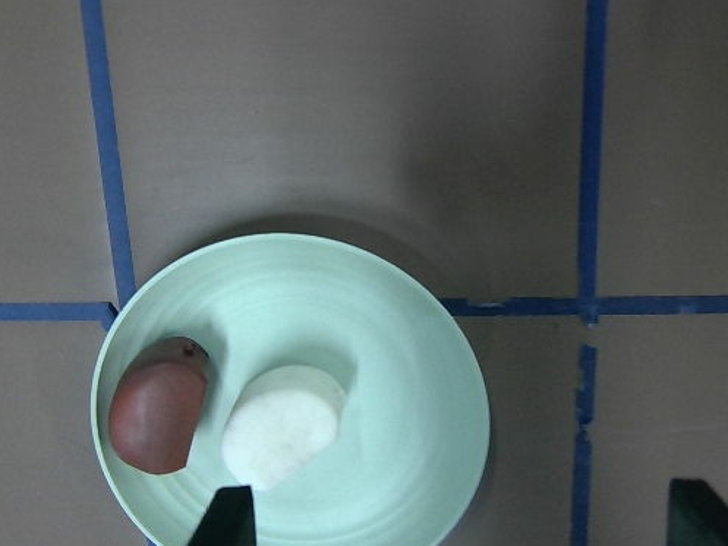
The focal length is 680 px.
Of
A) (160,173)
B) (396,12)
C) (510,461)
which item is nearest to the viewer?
(396,12)

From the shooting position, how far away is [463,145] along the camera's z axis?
320mm

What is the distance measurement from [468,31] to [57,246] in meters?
0.224

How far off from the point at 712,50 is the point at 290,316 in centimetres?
23.8

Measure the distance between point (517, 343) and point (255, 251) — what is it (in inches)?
5.49

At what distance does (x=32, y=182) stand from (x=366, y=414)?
0.657 ft

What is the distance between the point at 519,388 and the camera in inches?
13.81

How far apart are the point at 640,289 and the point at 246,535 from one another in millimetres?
255

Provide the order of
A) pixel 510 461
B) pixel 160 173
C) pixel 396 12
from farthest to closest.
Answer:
1. pixel 510 461
2. pixel 160 173
3. pixel 396 12

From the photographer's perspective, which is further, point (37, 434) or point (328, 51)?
point (37, 434)

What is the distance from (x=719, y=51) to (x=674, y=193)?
0.225ft

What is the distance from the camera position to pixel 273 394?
0.335 meters

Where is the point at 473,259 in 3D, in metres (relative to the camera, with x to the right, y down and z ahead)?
(0.055, -0.007, 0.334)

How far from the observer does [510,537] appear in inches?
14.71

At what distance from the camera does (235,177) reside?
330 mm

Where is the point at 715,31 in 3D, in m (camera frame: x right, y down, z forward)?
(0.163, -0.112, 0.301)

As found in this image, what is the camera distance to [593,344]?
343mm

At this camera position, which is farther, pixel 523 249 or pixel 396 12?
pixel 523 249

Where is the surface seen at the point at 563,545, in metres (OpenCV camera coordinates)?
(0.110, 0.151, 0.373)

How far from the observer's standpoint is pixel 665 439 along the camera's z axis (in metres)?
0.354

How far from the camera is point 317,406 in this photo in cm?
33.6

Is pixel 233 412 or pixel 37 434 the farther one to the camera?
pixel 37 434

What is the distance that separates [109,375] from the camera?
33.2 centimetres
